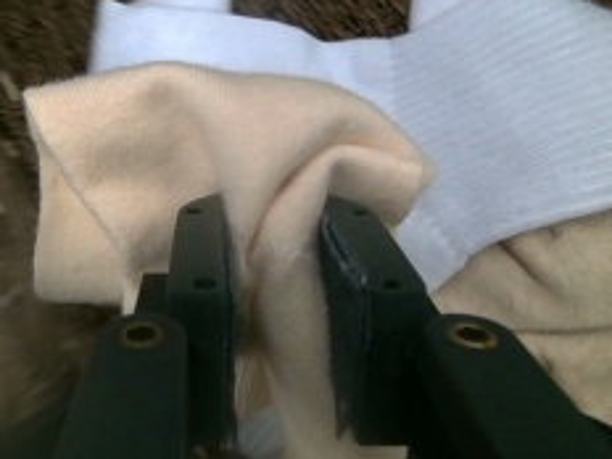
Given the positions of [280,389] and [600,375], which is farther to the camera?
[600,375]

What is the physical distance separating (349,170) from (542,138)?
61 mm

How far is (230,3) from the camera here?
0.644ft

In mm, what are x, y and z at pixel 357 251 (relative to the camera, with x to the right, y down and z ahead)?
(7, 3, 88)

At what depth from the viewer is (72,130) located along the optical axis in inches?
4.19

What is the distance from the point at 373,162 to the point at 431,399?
0.210ft

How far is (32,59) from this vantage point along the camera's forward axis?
0.197m

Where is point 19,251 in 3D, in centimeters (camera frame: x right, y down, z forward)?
(-7.6, 0.6, 14.4)

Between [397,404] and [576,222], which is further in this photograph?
[576,222]

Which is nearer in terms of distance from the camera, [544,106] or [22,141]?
[544,106]

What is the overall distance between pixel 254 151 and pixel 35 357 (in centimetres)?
7.5

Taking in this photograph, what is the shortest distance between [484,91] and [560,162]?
2.8 cm

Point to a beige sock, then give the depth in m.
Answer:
(191, 141), 0.120 m

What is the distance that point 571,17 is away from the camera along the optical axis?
16.1cm

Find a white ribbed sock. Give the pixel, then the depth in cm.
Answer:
[573, 101], 15.6 cm

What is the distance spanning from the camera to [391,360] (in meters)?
0.080

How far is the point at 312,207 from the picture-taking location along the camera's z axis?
0.113 meters

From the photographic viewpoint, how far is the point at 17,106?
0.196 metres

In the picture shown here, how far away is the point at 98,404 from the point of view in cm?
5.7
